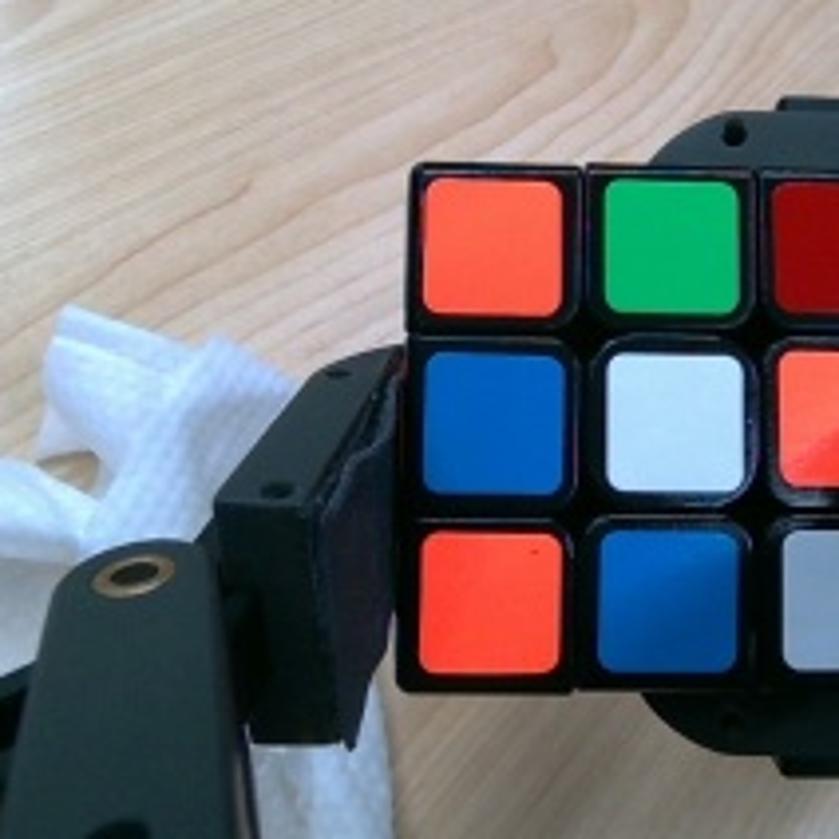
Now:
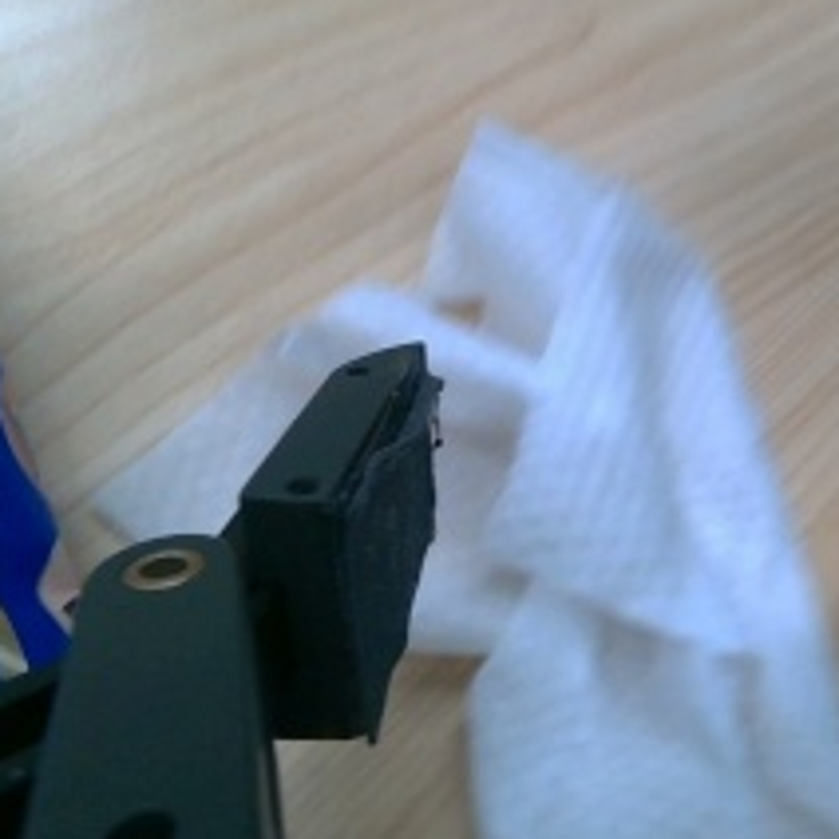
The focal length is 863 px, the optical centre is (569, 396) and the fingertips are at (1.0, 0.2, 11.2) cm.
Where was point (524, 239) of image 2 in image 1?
[105, 402]
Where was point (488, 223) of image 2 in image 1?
[77, 389]
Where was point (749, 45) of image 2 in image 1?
[399, 188]
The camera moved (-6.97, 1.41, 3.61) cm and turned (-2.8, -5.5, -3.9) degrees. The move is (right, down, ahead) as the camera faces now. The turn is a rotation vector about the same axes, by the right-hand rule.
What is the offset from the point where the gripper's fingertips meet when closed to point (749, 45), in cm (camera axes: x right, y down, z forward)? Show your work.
Match in image 1: (399, 188)
Lens distortion: small
Corrected for the turn = (399, 188) rotated by (2.8, 5.5, 3.9) degrees = (498, 138)
Shift in x = 498 - 749 = -251 px
Pixels from centre = 498 - 569 = -71 px
Depth = (focal length × move right - pixels from centre × move ahead) / shift = (863 × (-6.97) - (-71) × 3.61) / (-251) = (-6015.11 - (-256.31)) / (-251) = -5758.8 / (-251) = 22.9 cm
Right of the camera = (x - centre x) × depth / focal length = (749 - 569) × 22.9 / 863 = 4.8 cm
Down from the camera = (y - centre y) × depth / focal length = (45 - 396) × 22.9 / 863 = -9.3 cm
Offset = (right, down, depth) - fingertips = (4.8, -9.3, 22.9) - (1.0, 0.2, 11.2) = (3.8, -9.5, 11.7) cm
Would the fingertips close on that exact spot? no
